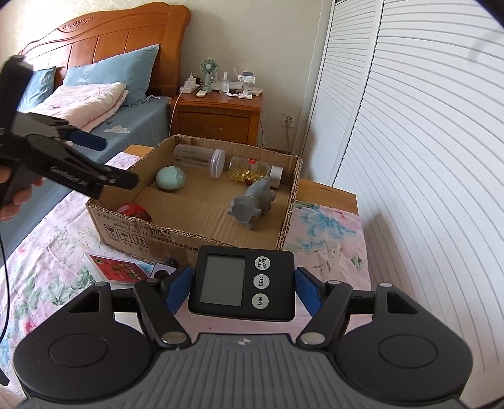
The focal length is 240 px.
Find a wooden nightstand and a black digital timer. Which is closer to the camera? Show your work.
Wooden nightstand: at (218, 116), depth ≈ 110.7 cm
Black digital timer: at (242, 283), depth ≈ 11.6 cm
Compare the depths: 11.6 < 110.7
Closer: black digital timer
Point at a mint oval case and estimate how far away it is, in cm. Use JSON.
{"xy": [170, 179], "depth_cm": 37.9}
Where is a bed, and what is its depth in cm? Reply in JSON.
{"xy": [95, 103], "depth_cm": 80.8}
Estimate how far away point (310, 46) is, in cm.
112.9
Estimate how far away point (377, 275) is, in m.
0.463
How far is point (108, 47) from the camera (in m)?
1.009
